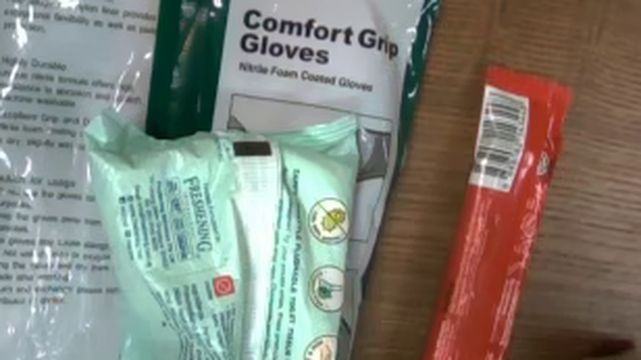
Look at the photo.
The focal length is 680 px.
The estimated depth of the point at x=379, y=317 from the camera is 234 millimetres.
In camera coordinates, the point at x=471, y=288 has a depth of 227 millimetres.
Looking through the camera, the point at x=404, y=354 is about 238 millimetres away.
